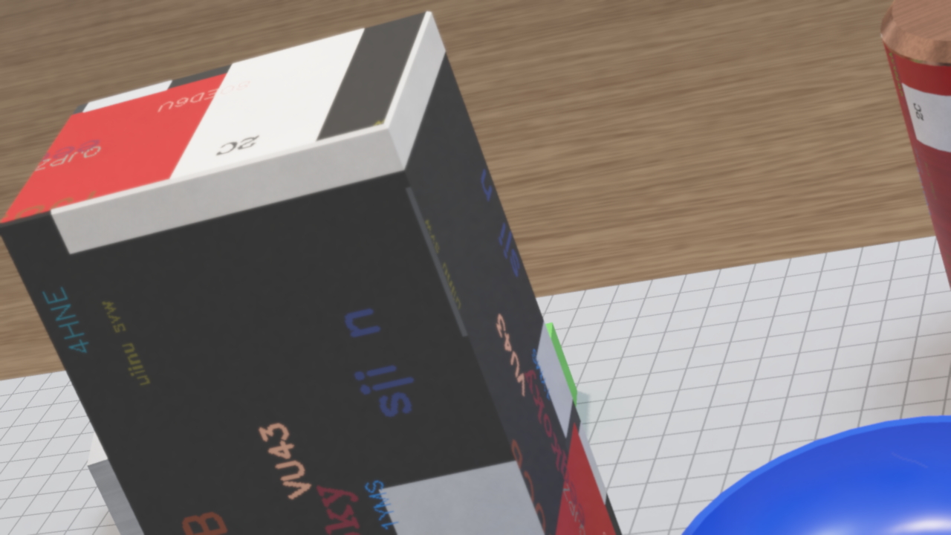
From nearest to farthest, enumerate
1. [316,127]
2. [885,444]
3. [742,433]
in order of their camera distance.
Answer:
[316,127] < [885,444] < [742,433]

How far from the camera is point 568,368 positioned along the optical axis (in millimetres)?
690

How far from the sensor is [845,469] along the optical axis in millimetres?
578

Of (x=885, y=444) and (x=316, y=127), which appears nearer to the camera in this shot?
(x=316, y=127)

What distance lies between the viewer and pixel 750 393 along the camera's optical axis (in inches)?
25.98

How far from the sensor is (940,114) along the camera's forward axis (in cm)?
57.0

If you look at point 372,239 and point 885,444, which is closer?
point 372,239

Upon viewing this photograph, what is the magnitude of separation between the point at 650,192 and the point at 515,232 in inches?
6.92

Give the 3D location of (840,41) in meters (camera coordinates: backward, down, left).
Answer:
(-2.993, -0.301, -0.488)

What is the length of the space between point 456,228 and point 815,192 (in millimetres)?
2157

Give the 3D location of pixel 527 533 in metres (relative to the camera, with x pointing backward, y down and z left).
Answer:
(-0.530, 0.063, -0.012)

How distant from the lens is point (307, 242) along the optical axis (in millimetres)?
499

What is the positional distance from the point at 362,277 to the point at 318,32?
326.7 cm

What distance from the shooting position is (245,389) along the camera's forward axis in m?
0.521

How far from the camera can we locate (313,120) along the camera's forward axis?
1.638 feet

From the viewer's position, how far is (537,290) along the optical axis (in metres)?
2.651

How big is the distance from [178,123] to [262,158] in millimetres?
44

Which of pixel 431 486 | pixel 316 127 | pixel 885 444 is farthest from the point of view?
pixel 885 444

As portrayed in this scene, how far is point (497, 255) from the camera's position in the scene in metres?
0.547

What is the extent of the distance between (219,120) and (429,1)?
3.192m

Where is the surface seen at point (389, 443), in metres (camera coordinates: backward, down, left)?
(-0.523, 0.041, 0.020)

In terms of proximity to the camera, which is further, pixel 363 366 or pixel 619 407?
pixel 619 407

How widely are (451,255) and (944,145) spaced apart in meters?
0.146
